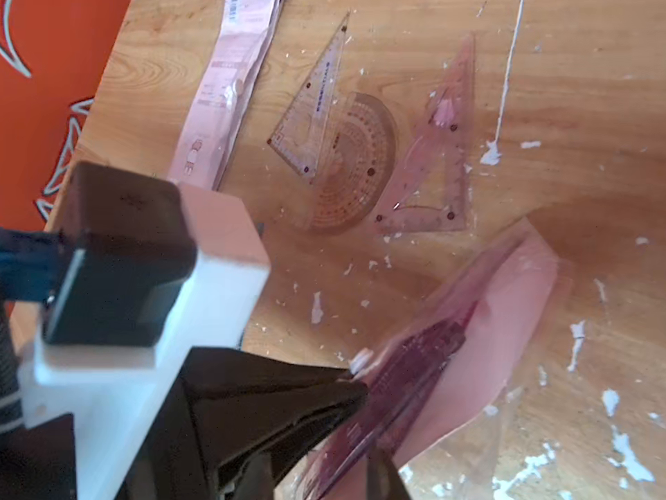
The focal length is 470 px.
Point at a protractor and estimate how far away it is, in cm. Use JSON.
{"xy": [356, 175], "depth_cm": 31.6}
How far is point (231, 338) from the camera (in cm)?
14.7
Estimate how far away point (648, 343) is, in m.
0.196
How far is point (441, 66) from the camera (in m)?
0.298
